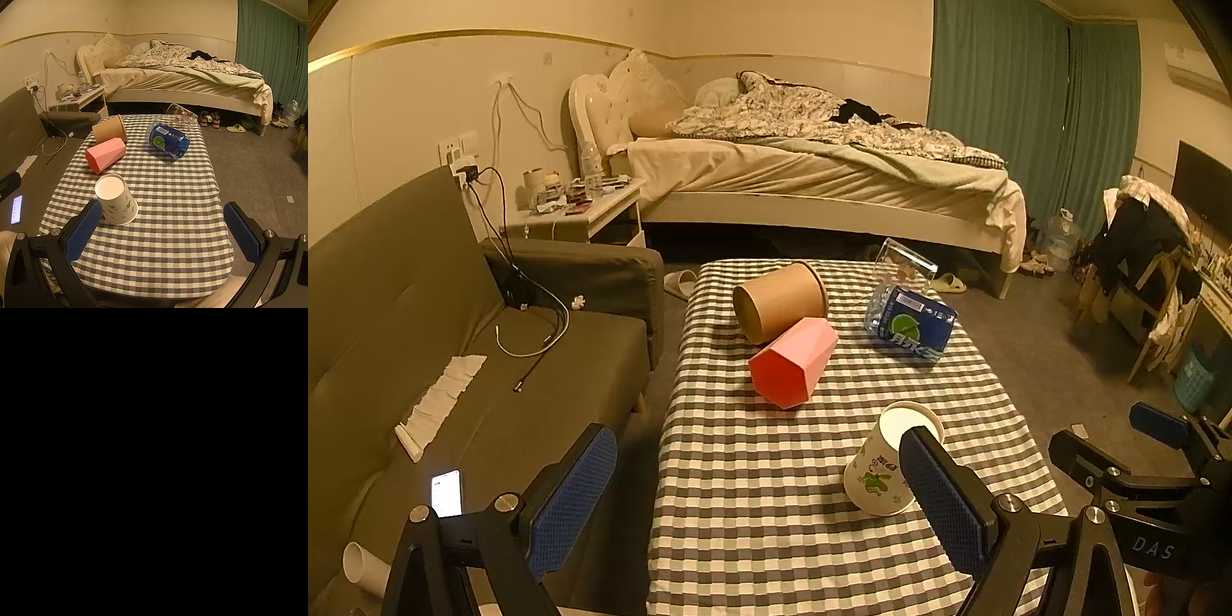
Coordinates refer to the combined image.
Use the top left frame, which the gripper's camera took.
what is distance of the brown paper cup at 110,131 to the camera 38.8cm.
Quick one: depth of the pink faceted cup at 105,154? 33.3cm.
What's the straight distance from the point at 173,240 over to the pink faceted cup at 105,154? 23.7cm.
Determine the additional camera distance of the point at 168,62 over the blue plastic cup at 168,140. 92.3cm.
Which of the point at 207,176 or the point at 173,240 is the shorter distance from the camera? The point at 173,240.
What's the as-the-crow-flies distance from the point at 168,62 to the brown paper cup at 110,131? 127.7cm.
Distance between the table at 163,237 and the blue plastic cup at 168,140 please 22.2cm.
